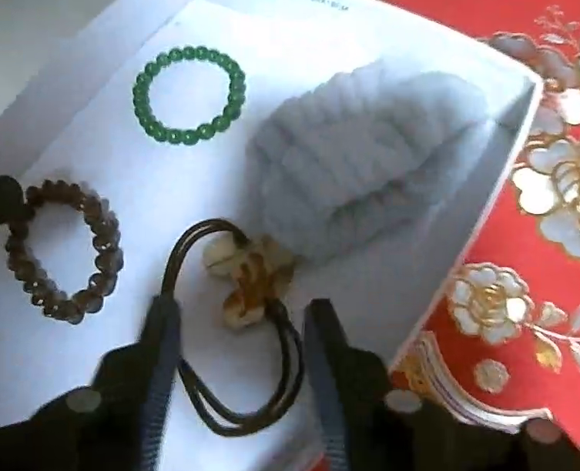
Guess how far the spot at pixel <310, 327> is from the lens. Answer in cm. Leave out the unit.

11.6

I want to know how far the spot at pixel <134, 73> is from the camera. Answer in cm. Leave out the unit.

23.4

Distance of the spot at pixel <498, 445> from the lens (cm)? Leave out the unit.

7.7

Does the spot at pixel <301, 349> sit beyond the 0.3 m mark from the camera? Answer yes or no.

no

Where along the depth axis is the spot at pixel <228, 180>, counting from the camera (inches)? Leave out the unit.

7.5

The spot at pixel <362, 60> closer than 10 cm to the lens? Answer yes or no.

no

